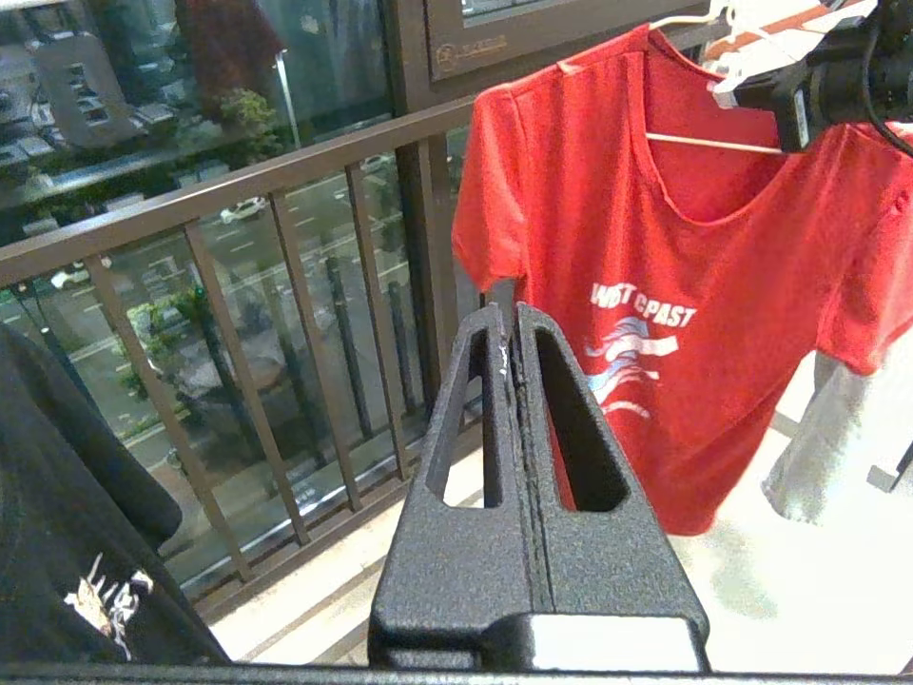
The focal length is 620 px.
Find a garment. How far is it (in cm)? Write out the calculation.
Position in the image: (698, 247)
Endpoints: (537, 72), (805, 355)
Apparent size = sqrt((805 - 537)**2 + (355 - 72)**2) = 390 px
Real size ~ 41.7 cm
Distance = focal length * real size / apparent size = 620 * 41.7 / 390 = 66.3 cm
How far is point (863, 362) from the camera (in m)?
0.632
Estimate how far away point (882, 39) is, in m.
0.415
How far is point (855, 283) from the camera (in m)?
0.622
